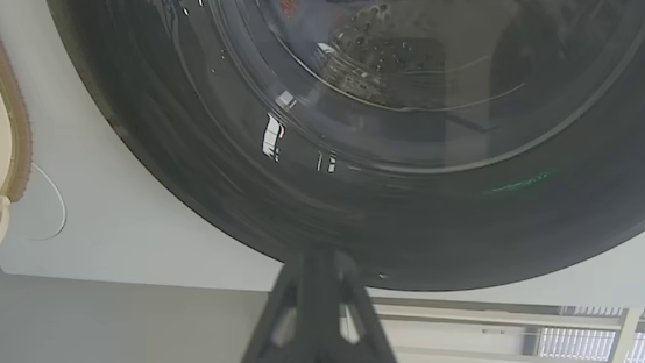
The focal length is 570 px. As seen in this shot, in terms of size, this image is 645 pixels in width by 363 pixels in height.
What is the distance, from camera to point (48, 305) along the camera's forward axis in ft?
2.337

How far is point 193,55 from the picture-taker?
0.389m

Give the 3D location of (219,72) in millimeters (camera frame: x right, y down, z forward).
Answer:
(-73, -77, 404)

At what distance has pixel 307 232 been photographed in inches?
17.26

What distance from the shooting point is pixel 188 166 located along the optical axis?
0.422 metres

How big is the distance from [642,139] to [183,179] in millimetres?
321

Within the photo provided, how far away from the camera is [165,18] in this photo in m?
0.375

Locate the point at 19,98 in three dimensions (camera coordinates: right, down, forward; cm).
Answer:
(-24.4, -6.7, 45.7)

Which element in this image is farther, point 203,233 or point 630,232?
point 203,233

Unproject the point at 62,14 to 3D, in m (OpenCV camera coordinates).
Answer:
(-0.173, -0.111, 0.376)

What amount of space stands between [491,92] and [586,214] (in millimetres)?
110

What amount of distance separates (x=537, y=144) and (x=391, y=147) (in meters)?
0.110

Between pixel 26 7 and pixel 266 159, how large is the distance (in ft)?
0.688

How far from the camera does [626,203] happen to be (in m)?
0.383

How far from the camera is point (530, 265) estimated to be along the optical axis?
416mm

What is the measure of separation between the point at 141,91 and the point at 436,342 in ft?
4.808

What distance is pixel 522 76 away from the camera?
0.404 m

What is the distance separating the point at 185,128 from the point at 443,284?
0.224 m

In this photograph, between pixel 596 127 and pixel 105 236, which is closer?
pixel 596 127

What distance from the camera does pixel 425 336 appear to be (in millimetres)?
1671

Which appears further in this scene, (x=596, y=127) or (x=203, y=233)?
(x=203, y=233)
